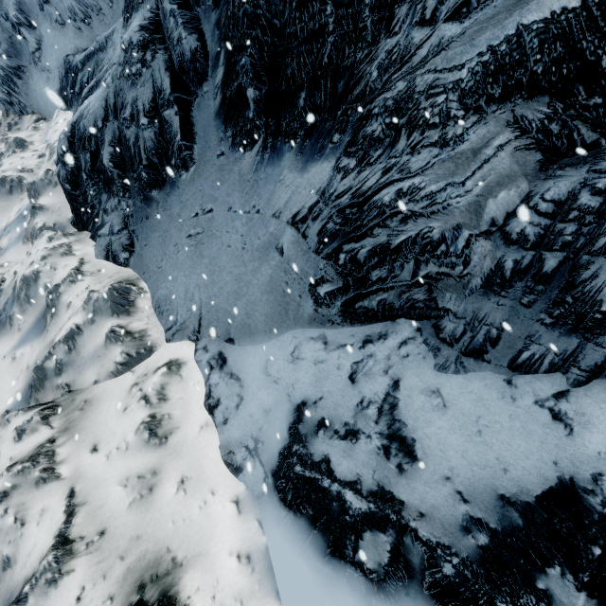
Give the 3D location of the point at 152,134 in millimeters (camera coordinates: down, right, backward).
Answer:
(-3614, -3227, -6516)

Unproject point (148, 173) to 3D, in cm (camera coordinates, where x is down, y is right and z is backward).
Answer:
(-276, -330, -646)

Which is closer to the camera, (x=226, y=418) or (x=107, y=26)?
(x=226, y=418)

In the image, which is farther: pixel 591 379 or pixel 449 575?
pixel 591 379

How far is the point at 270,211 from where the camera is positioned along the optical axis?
196 inches

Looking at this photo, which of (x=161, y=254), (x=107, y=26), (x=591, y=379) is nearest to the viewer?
(x=591, y=379)

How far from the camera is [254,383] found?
4.38 meters

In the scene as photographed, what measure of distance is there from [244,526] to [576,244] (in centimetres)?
450

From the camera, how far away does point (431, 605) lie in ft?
8.68

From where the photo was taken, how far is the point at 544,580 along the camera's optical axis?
208 centimetres

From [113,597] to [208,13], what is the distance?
10.1 metres

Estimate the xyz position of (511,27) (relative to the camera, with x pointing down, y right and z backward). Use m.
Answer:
(-2.65, 2.01, -2.92)

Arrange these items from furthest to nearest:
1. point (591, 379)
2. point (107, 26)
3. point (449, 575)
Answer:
point (107, 26) > point (591, 379) > point (449, 575)

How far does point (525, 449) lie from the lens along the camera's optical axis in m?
2.71

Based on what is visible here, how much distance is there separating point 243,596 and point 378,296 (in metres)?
3.57

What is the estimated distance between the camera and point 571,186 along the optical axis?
2.70 meters

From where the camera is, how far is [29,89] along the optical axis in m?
15.5

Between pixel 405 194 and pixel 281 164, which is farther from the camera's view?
pixel 281 164

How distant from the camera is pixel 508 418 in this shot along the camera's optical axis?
289 cm

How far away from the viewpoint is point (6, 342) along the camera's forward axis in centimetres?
649

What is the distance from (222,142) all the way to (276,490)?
19.7 ft

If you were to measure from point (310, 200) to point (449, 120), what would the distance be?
1965 mm

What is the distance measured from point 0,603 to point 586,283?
699 cm
